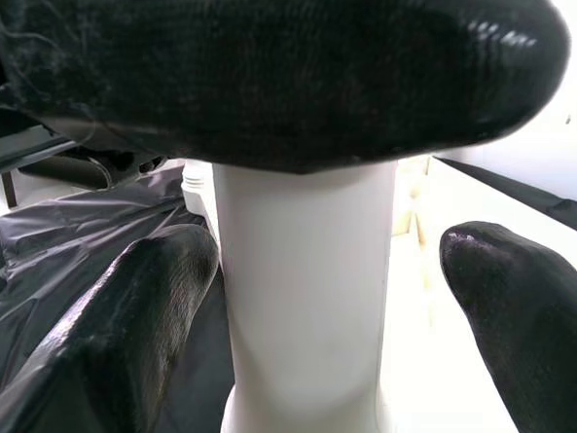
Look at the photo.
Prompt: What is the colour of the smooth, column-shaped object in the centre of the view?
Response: The column-shaped object is white.

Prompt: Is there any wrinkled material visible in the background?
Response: Yes, there is wrinkled material visible in the background.

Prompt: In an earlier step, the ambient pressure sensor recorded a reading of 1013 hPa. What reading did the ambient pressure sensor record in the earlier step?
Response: The ambient pressure sensor recorded a reading of 1013 hPa.

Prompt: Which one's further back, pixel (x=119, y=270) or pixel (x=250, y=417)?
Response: pixel (x=250, y=417)

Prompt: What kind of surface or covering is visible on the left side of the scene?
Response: A dark, wrinkled sheet

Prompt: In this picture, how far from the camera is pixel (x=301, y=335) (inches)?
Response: 3.5 inches

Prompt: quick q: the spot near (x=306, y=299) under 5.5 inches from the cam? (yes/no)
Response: yes

